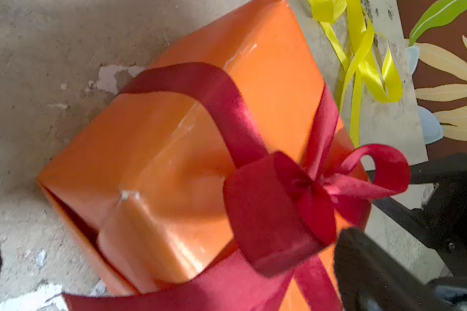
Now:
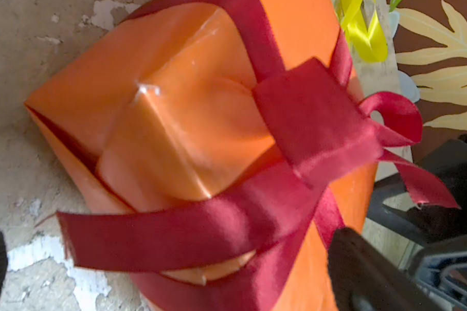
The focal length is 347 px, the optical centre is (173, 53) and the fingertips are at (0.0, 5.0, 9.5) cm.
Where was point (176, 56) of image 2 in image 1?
[154, 159]
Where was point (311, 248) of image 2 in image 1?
[292, 306]
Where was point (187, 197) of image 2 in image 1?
[169, 280]
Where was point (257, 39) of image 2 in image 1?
[233, 126]
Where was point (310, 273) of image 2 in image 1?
out of view
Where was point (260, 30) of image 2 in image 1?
[237, 117]
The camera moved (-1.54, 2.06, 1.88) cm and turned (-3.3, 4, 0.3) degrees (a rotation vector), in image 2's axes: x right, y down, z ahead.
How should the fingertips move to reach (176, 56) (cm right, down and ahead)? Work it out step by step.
In image 1: (154, 159)
Lens distortion: small, but non-square pixels can throw off triangulation
Depth ≈ 9.8 cm
Right of the camera = (x - centre x) * depth / focal length = (176 - 173) * 9.8 / 347 = 0.1 cm
Down from the camera = (y - centre y) * depth / focal length = (56 - 53) * 9.8 / 347 = 0.1 cm
Offset = (right, down, depth) - fingertips = (0.1, 0.1, 9.8) - (0.0, 5.0, 9.5) = (0.1, -4.9, 0.3) cm
Is that point where the fingertips would close? no
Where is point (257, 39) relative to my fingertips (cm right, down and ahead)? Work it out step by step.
In image 1: (233, 126)
Lens distortion: small, but non-square pixels can throw off triangulation
Depth ≈ 12.1 cm
Right of the camera = (x - centre x) * depth / focal length = (257 - 173) * 12.1 / 347 = 2.9 cm
Down from the camera = (y - centre y) * depth / focal length = (39 - 53) * 12.1 / 347 = -0.5 cm
Offset = (right, down, depth) - fingertips = (2.9, -0.5, 12.1) - (0.0, 5.0, 9.5) = (2.9, -5.5, 2.6) cm
Is that point where the fingertips would close? no
